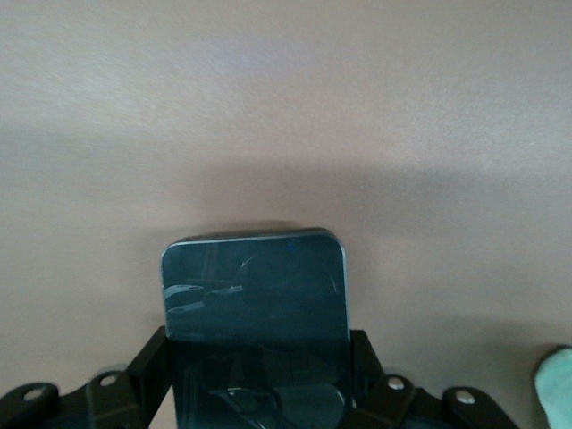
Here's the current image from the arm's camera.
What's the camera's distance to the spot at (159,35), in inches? 5.8 inches
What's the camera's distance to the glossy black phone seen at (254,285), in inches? 5.5 inches
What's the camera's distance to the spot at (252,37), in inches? 5.8 inches
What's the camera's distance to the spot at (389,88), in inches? 6.1 inches
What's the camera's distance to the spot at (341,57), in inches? 6.0 inches
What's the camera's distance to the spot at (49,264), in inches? 6.4 inches
